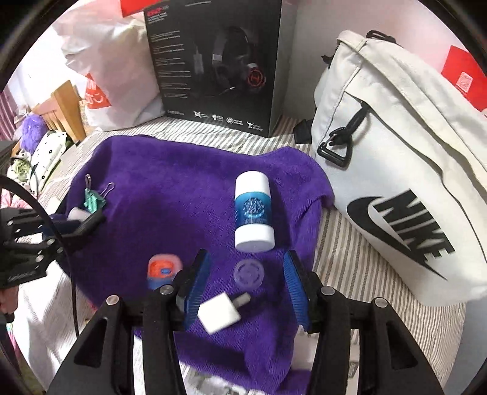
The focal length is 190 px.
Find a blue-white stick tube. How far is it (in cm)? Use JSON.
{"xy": [254, 231], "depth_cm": 15.6}
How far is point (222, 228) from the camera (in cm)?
19.4
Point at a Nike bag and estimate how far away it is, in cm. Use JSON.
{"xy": [399, 143], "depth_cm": 11.1}
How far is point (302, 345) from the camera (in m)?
0.13
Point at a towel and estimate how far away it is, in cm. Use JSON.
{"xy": [169, 202], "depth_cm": 21.1}
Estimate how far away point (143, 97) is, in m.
0.27
